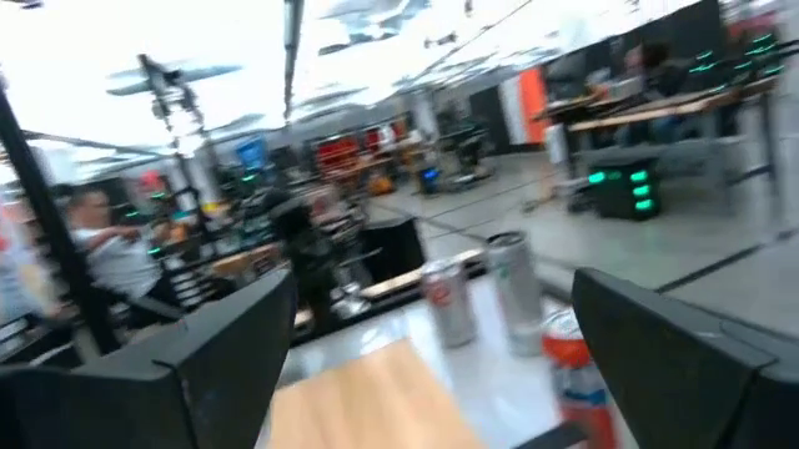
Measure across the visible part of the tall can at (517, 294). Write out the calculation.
True size ≈ 5.4 cm
Edge pixels: (499, 299), (540, 288)
Size in pixels = √((540 - 499)² + (299 - 288)²) = 42 px
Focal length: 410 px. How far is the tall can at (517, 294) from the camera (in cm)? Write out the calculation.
Depth = focal length × true size / size in pixels = 410 × 5.4 / 42 = 52.7 cm
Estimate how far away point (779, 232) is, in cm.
225.5
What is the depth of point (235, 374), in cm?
7.2
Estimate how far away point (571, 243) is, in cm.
293.8
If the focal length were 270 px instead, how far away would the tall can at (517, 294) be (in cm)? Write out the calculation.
Depth = focal length × true size / size in pixels = 270 × 5.4 / 42 = 34.7 cm
